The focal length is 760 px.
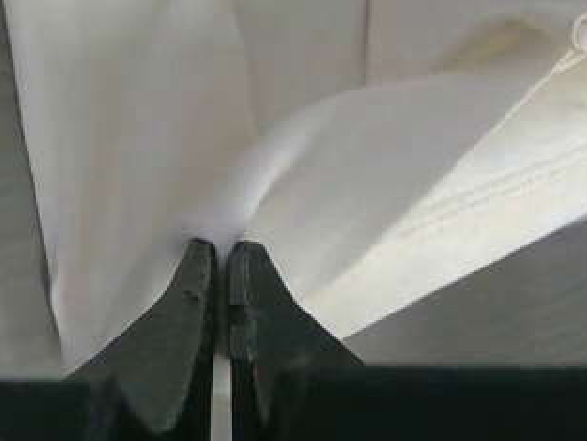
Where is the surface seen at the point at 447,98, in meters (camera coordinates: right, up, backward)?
(0.035, 0.028, -0.173)

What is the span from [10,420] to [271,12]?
265 millimetres

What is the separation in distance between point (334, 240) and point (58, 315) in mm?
159

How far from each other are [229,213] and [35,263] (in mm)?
152

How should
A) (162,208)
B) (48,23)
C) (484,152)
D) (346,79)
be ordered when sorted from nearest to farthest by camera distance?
(484,152) < (48,23) < (162,208) < (346,79)

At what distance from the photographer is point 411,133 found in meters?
0.17

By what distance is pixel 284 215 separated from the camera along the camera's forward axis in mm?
159

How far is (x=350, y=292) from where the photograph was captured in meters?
0.16

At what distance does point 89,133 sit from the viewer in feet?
0.87

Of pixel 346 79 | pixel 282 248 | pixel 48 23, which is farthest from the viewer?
pixel 346 79

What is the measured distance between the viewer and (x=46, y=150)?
0.26 meters

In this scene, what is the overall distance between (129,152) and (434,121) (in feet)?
0.45

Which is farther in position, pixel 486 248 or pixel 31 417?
pixel 486 248

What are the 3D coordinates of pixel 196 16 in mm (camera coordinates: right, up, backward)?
(-36, 75, -270)

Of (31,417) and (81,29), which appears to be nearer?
(31,417)

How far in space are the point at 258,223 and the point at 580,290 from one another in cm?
30.7

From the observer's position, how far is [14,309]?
276 millimetres

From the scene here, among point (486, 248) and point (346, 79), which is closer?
point (486, 248)

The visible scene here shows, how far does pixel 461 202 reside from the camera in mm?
180

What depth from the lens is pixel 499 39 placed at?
0.605 ft

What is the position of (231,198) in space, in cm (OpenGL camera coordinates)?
(-1.2, 0.5, -15.0)

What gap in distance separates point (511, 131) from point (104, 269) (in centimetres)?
16.4

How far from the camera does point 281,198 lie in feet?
0.52
